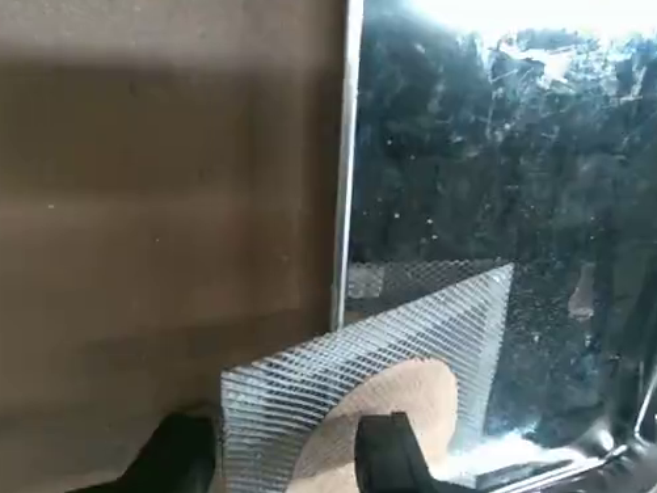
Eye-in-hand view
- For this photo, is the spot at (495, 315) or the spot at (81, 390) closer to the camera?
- the spot at (81, 390)
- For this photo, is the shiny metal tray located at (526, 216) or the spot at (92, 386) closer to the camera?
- the spot at (92, 386)
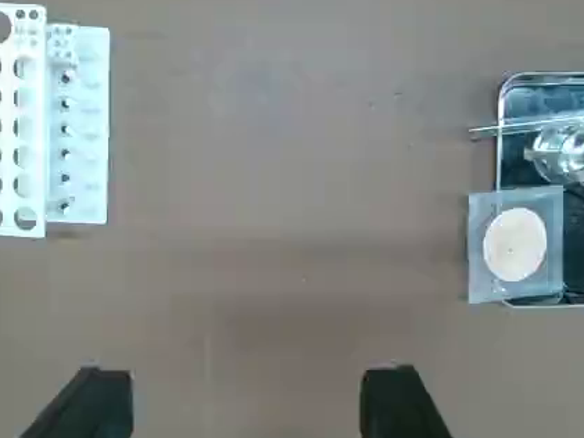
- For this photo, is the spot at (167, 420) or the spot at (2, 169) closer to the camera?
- the spot at (2, 169)
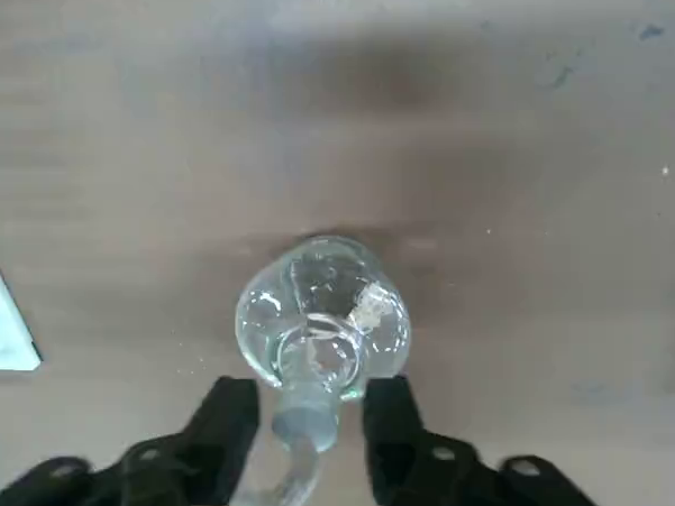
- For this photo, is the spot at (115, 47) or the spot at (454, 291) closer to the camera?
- the spot at (115, 47)
